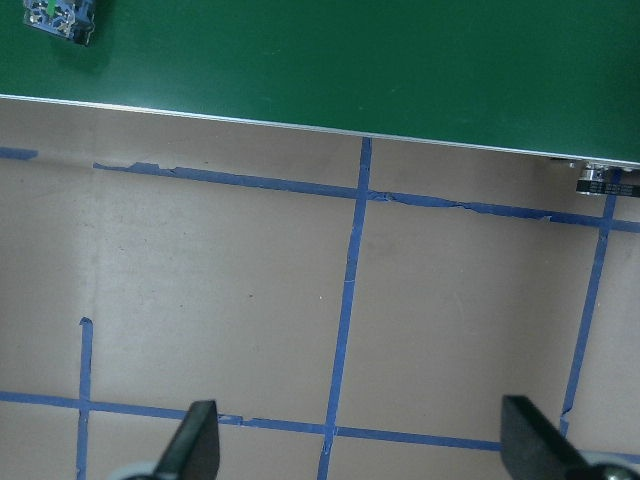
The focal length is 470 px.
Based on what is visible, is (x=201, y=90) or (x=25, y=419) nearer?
(x=201, y=90)

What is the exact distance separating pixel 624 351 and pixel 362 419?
0.27 m

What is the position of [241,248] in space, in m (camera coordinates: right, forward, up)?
(-0.077, 0.444, -0.008)

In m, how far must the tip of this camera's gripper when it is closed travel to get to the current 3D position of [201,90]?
0.28

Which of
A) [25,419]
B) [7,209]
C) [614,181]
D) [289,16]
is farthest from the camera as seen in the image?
[25,419]

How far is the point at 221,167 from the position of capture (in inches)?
17.03

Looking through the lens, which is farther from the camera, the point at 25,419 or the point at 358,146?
the point at 25,419

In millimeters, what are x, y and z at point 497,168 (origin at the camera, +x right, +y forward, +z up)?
(165, 437, 67)

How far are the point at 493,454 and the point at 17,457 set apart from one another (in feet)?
1.60

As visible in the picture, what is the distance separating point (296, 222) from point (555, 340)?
0.930 feet

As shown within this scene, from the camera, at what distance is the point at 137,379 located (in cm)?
46.1

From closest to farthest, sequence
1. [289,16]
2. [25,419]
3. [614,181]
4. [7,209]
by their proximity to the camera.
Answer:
[289,16] < [614,181] < [7,209] < [25,419]

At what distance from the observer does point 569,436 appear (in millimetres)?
479

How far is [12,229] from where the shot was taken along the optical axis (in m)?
0.44

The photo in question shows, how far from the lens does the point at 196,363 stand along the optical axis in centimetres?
46.0

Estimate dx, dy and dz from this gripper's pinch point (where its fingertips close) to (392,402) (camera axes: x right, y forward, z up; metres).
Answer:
(0.059, 0.309, -0.106)

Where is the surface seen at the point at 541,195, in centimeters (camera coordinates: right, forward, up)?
(20.8, 44.2, 4.2)

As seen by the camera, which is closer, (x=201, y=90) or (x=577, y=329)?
(x=201, y=90)

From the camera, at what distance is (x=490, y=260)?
17.73 inches

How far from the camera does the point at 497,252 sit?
1.474ft

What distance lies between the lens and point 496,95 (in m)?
0.36

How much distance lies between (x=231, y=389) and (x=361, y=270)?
0.18m

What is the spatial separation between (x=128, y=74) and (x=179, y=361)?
0.27m

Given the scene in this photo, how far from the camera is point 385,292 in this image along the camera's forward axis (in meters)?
0.45

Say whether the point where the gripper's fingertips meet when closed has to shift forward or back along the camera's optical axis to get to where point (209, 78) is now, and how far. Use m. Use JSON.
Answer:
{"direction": "forward", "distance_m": 0.191}

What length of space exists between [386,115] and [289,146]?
4.27 inches

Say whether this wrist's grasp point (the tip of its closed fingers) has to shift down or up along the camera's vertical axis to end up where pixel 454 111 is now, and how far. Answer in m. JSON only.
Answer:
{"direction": "up", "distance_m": 0.157}
